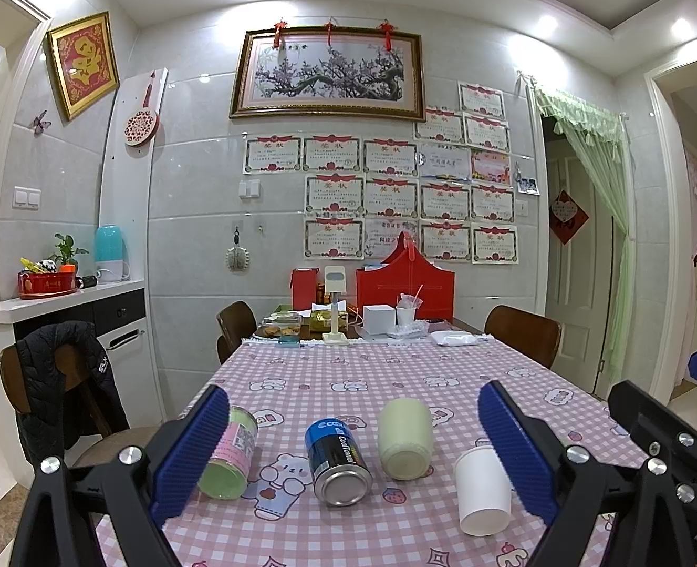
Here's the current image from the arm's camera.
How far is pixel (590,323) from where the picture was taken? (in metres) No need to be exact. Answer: around 2.0 m
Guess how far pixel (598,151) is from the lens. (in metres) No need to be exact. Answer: around 1.5 m
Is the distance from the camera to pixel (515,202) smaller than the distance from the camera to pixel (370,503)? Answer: no
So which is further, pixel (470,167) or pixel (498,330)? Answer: pixel (470,167)
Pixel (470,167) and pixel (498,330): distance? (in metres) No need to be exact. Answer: around 0.8 m
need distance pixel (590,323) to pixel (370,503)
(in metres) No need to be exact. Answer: around 2.5 m
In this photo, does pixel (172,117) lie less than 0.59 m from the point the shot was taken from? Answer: no
